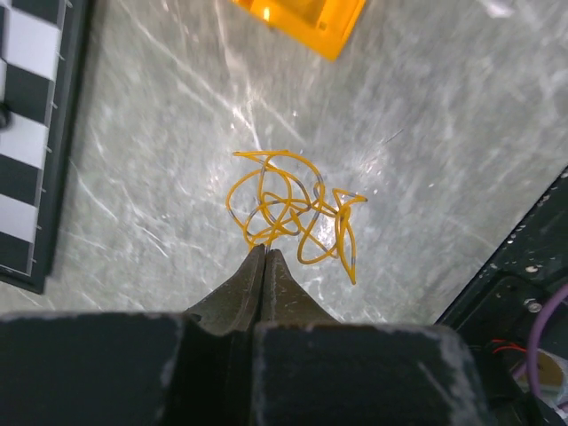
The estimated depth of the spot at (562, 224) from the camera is 280 mm.
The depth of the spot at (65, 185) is 296 mm.
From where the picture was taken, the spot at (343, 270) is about 311 mm away.
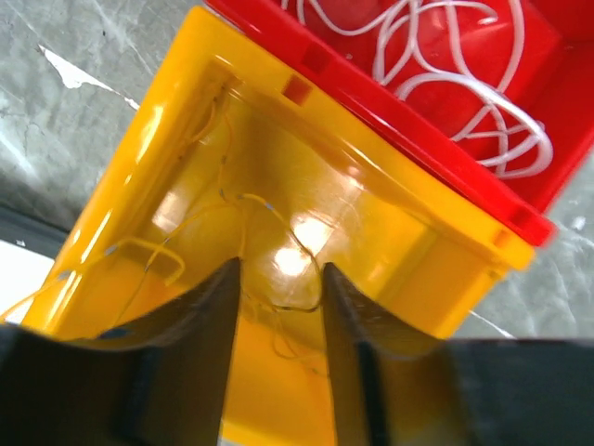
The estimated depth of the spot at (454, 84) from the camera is 186 mm.
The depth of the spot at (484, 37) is 182 mm.
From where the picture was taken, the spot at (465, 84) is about 183 mm away.
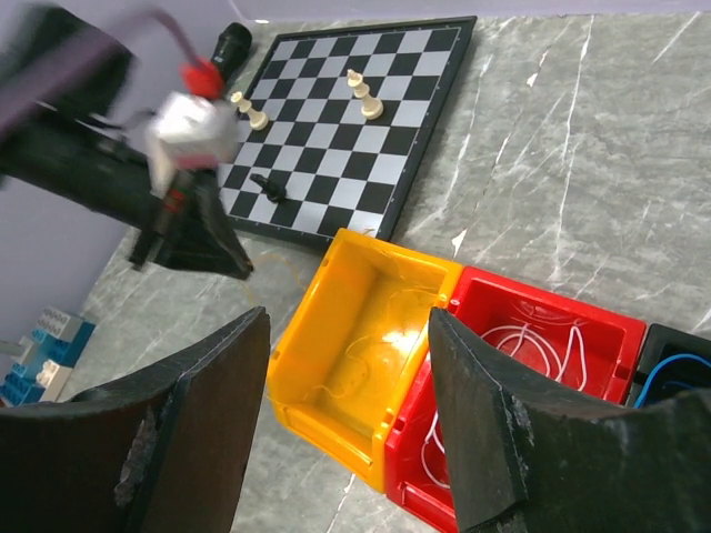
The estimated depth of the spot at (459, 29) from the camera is 503 mm.
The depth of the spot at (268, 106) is 600 mm.
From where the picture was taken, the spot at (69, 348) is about 586 mm away.
